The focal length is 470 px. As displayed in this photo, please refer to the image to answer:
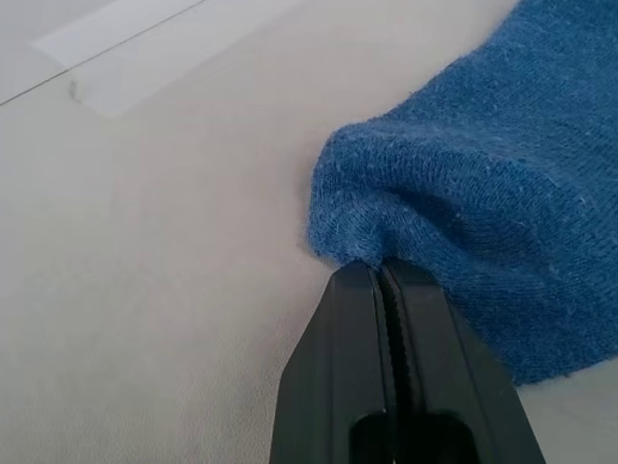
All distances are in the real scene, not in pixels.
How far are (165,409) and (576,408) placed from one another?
78mm

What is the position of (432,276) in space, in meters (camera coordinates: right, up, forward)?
(0.022, -0.008, 0.083)

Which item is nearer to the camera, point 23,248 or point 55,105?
point 23,248

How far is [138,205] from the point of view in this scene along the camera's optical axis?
12.7cm

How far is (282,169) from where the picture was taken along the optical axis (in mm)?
129

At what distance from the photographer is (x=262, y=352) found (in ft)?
0.319

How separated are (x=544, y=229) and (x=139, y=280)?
90mm

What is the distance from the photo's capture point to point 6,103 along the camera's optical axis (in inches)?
6.43

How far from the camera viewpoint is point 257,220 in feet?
0.389

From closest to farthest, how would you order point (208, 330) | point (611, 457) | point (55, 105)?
1. point (611, 457)
2. point (208, 330)
3. point (55, 105)

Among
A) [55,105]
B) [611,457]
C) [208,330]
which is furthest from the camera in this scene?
[55,105]

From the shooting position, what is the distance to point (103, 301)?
0.359 ft

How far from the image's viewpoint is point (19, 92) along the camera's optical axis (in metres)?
0.167

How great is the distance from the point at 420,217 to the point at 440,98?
0.050 metres

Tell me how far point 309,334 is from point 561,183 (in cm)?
6.0

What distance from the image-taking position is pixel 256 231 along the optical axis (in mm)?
116

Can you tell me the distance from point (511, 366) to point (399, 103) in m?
0.084

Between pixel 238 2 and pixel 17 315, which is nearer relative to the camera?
pixel 17 315

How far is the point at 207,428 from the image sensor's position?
90mm

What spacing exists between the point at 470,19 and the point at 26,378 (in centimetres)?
17.2

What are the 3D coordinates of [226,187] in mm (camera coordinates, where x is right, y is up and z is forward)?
(-22, 12, 127)

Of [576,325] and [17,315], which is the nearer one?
[576,325]

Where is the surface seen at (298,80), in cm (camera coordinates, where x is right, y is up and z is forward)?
(-0.3, 4.9, 15.3)
